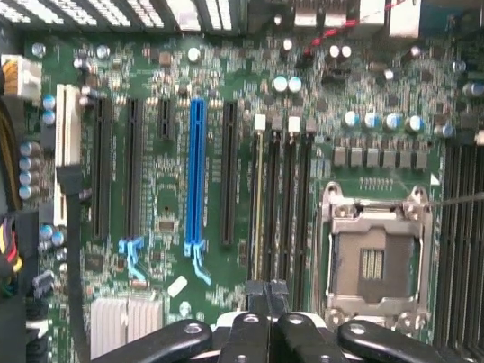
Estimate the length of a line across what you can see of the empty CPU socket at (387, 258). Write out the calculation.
Actual size ≈ 6.6 cm
Endpoints: (329, 257), (429, 260)
Size in the image = √((429 − 329)² + (260 − 257)²) = 100 px
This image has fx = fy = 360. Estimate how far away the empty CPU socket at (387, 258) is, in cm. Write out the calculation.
Depth = focal length × actual size ÷ size in the image = 360 × 6.6 ÷ 100 = 23.8 cm
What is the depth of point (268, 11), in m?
0.220
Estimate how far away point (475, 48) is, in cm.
22.8
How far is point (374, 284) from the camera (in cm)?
23.0
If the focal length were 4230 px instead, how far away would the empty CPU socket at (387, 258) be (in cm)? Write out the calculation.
Depth = focal length × actual size ÷ size in the image = 4230 × 6.6 ÷ 100 = 279.2 cm
